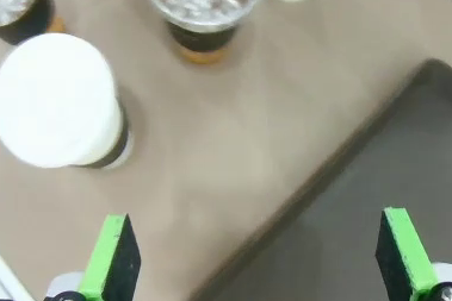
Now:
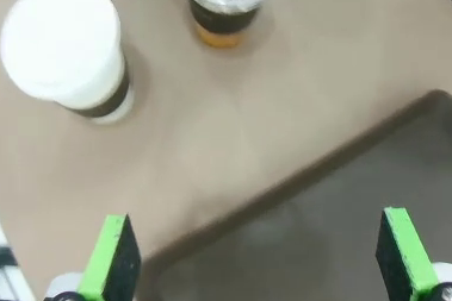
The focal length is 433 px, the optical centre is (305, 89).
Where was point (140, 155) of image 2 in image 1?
[151, 192]
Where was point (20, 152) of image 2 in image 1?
[29, 218]
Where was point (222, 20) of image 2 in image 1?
[208, 38]
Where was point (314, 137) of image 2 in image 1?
[320, 132]
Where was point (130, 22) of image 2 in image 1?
[107, 57]
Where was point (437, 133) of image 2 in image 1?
[438, 101]
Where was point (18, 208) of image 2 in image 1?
[42, 276]
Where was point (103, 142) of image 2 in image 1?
[110, 187]
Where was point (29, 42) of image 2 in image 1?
[17, 111]
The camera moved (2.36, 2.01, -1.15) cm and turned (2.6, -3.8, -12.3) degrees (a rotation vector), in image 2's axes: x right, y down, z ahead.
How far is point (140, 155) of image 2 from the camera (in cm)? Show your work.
Same point in image 1: (151, 192)
Lens distortion: too large to triangulate
Depth by eye ≈ 40.6 cm
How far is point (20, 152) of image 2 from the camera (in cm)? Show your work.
Same point in image 1: (29, 218)
Lens distortion: too large to triangulate
Depth by eye ≈ 37.8 cm
